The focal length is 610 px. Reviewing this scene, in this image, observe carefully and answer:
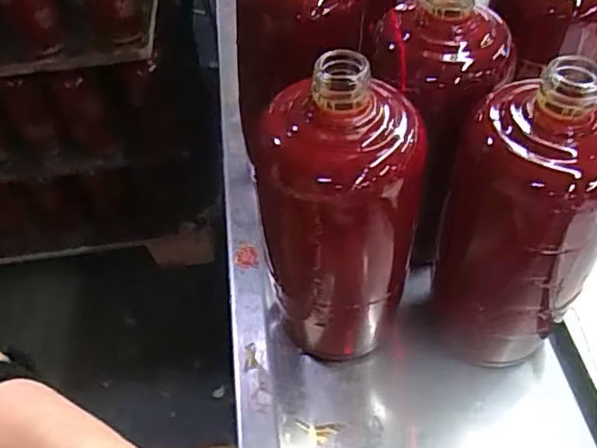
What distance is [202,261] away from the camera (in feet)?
4.104

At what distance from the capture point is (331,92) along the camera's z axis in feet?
0.866

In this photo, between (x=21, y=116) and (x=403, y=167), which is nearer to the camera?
(x=403, y=167)

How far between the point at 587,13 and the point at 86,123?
0.854 meters

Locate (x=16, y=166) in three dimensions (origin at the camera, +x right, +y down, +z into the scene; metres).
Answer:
(-0.489, -0.100, 1.081)

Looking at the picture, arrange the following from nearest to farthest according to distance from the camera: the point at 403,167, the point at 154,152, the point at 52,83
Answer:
the point at 403,167 < the point at 52,83 < the point at 154,152

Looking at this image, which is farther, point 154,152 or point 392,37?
point 154,152

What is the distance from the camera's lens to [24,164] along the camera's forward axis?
1081 mm

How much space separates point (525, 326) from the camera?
32.8cm

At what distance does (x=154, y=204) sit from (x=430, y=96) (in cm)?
95.6

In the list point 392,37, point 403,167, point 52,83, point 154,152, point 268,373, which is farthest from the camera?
point 154,152

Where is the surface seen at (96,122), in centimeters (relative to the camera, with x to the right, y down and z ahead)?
(-33.8, -16.9, 103.5)

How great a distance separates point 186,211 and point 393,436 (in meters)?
0.926

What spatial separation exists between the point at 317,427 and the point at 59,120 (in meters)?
0.850

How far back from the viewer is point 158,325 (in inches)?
49.23

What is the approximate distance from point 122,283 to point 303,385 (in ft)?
3.085

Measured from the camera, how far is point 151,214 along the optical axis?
121.9 centimetres

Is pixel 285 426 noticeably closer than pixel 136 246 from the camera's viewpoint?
Yes

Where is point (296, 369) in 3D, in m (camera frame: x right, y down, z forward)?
(-0.001, 0.091, 0.381)

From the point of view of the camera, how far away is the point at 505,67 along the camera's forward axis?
1.101 ft

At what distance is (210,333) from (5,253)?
433 mm

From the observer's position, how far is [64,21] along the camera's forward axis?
963 millimetres

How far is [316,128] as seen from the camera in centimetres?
27.2
